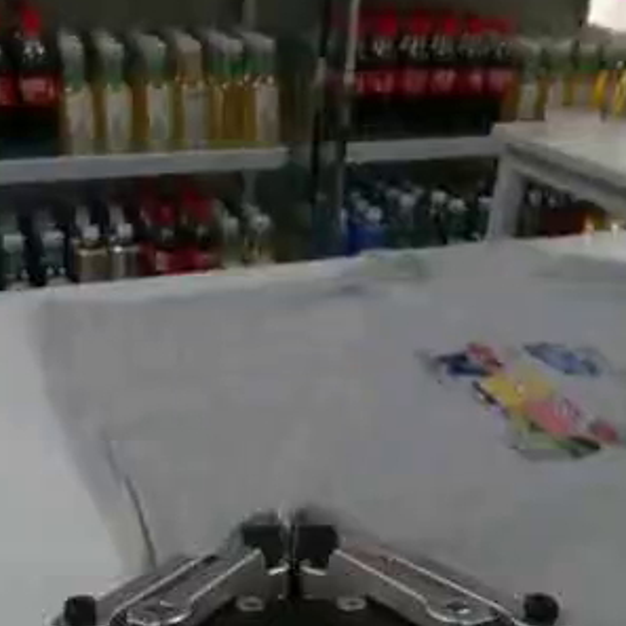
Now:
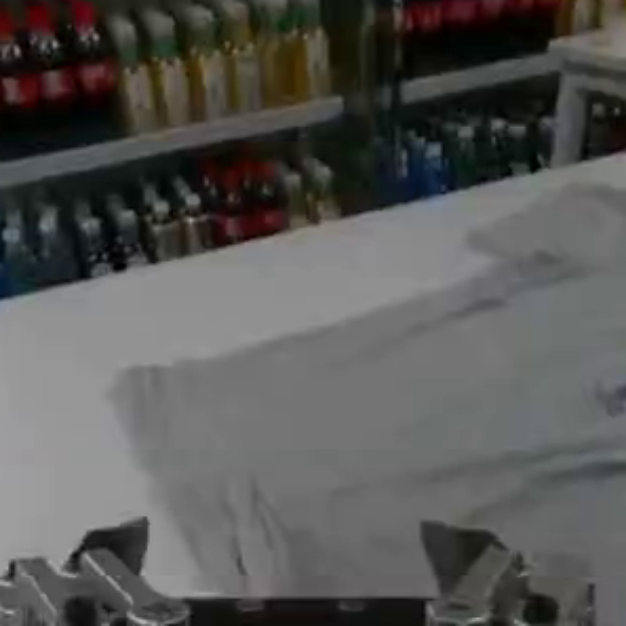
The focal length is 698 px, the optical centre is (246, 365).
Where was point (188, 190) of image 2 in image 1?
[122, 219]
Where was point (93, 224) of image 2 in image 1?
[17, 240]
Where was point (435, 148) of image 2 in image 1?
[376, 211]
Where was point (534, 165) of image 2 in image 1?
[469, 239]
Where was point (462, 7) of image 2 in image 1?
[414, 79]
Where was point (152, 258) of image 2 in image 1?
[75, 280]
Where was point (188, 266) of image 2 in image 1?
[79, 295]
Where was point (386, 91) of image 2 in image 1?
[332, 149]
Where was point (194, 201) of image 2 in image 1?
[127, 230]
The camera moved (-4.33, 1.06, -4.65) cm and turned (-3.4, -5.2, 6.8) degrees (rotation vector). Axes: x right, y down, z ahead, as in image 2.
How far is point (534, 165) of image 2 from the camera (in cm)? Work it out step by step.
Match in image 1: (469, 239)
Lens distortion: small
Without the rotation = (469, 239) rotated by (3.4, 5.2, -6.8) degrees = (525, 160)
Shift in x = 525 - 534 = -9 px, too small to triangulate
Depth: about 160.3 cm
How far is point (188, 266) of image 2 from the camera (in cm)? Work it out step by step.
Match in image 1: (79, 295)
Lens distortion: small
Without the rotation = (79, 295) rotated by (3.4, 5.2, -6.8) degrees = (134, 271)
Shift in x = 134 - 188 = -54 px
Pixels from centre = 134 - 246 = -112 px
Depth = (focal length * move right - pixels from centre * move ahead) / shift = (698 * (-4.33) - (-112) * (-4.65)) / (-54) = (-3022.34 - 520.8) / (-54) = -3543.14 / (-54) = 65.6 cm
